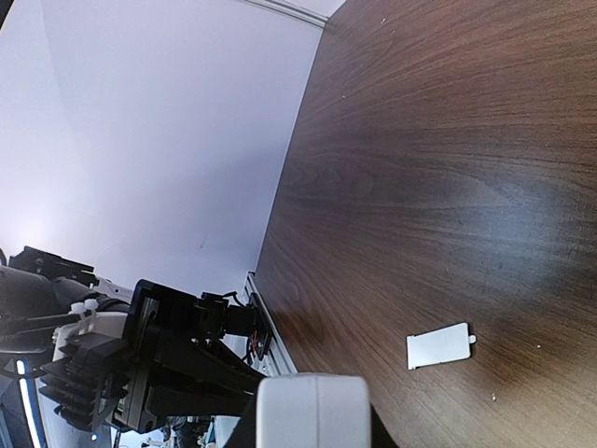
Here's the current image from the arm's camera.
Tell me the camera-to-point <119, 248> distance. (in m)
0.72m.
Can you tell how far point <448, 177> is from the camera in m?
0.23m.
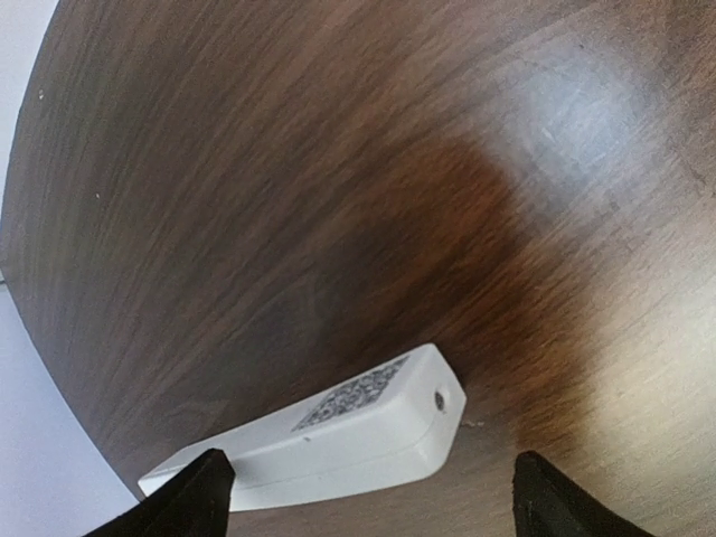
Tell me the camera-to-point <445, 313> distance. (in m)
0.10m.
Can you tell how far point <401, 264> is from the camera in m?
0.10m.
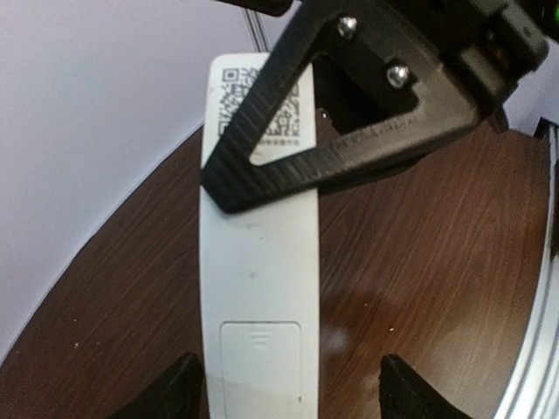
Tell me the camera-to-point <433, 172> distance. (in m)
0.41m.
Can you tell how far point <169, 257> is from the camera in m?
0.43m.
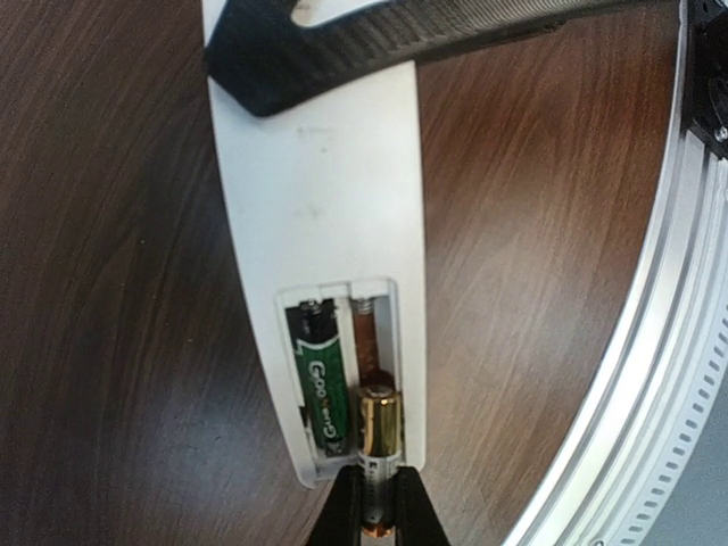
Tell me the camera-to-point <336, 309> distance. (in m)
0.08m.
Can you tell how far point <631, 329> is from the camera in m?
0.20m.
